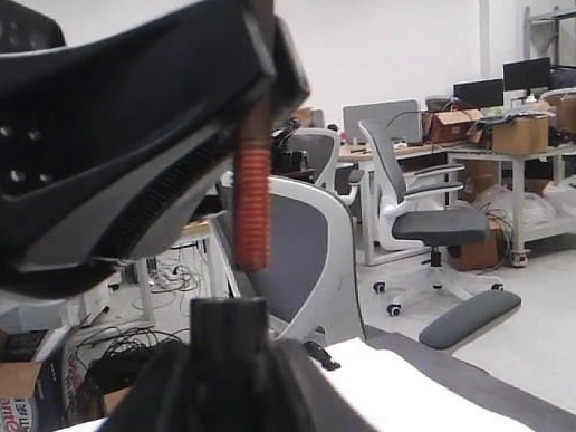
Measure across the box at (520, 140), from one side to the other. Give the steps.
Actual size ≈ 20.8 cm
Edges: (520, 117), (520, 155)
Size in the image = 155 − 117 = 38 px
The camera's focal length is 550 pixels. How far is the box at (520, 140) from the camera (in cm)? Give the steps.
Distance = focal length × actual size ÷ size in the image = 550 × 20.8 ÷ 38 = 301.1 cm
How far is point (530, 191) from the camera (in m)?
3.471
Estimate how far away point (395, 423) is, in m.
0.612
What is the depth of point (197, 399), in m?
0.107
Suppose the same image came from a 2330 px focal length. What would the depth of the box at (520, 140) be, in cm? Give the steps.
Distance = focal length × actual size ÷ size in the image = 2330 × 20.8 ÷ 38 = 1275.4 cm
